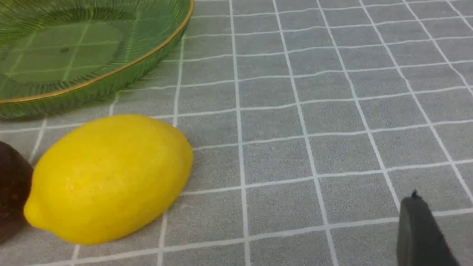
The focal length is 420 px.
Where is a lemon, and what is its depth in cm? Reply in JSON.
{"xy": [108, 177], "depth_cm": 21.3}
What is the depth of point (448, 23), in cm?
43.1
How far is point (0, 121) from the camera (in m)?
0.316
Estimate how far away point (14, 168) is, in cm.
23.5
